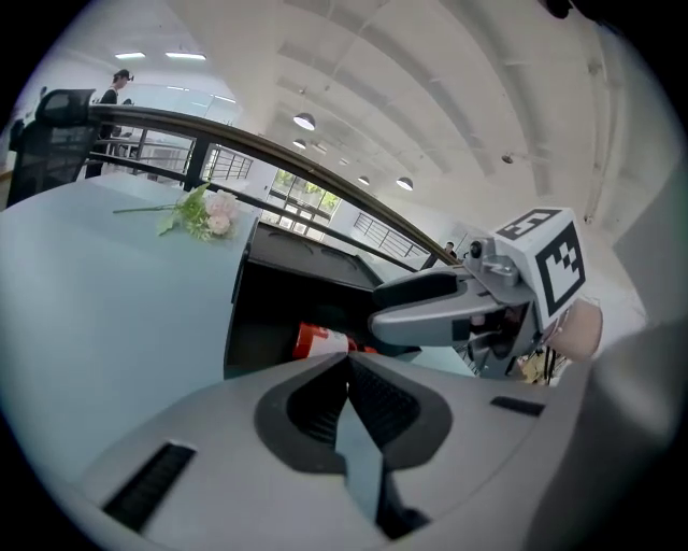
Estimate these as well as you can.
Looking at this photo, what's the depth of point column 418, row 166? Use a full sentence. The camera is separated from point column 418, row 166 by 4650 mm.
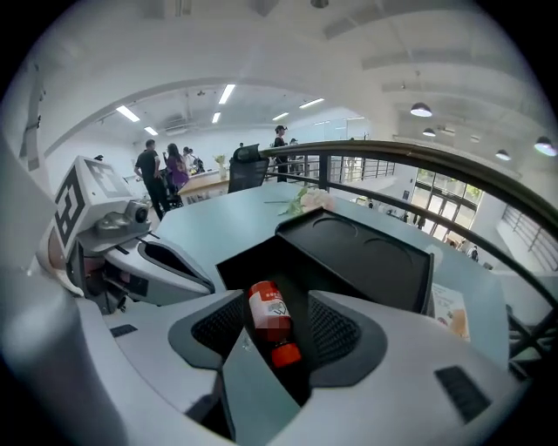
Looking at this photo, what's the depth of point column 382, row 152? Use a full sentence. The camera is separated from point column 382, row 152 by 395 mm.
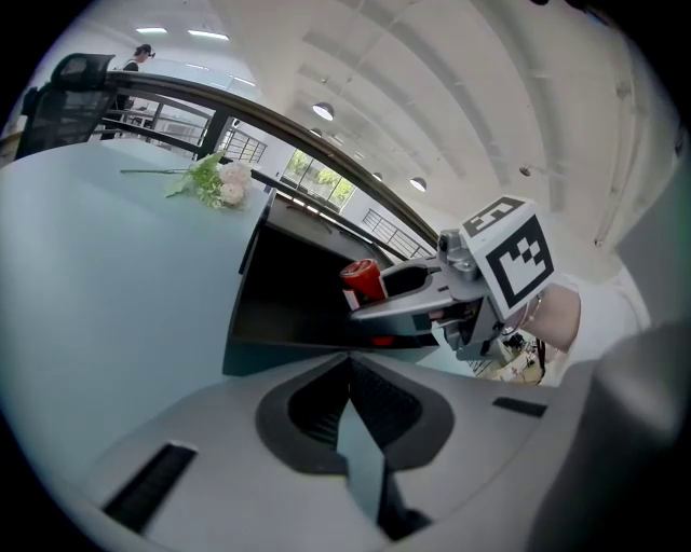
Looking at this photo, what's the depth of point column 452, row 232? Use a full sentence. The camera is separated from point column 452, row 232 by 137 mm.
